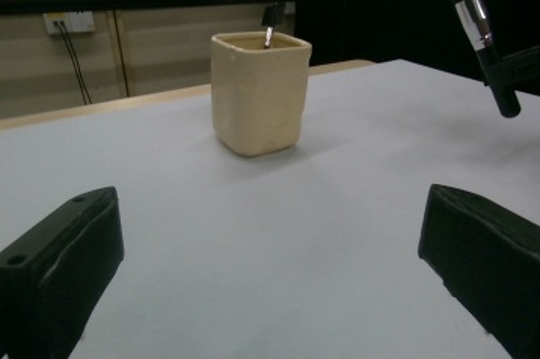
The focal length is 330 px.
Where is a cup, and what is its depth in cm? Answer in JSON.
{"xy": [261, 91], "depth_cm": 29.9}
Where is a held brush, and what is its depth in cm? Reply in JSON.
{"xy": [489, 55], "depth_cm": 31.7}
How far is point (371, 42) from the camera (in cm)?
137.2
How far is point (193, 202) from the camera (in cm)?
28.2
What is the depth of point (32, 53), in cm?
122.1
